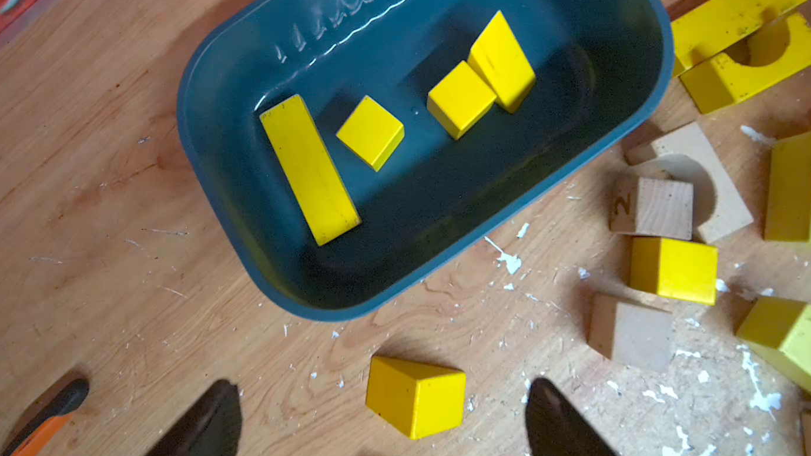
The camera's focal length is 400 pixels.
Should the camera swing right or left to bring the thicker yellow bar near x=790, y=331 toward the centre of the view? right
With sorted(objs, key=lambda o: o.x), would the thicker yellow bar appear before or after a detection at the image's centre column? after
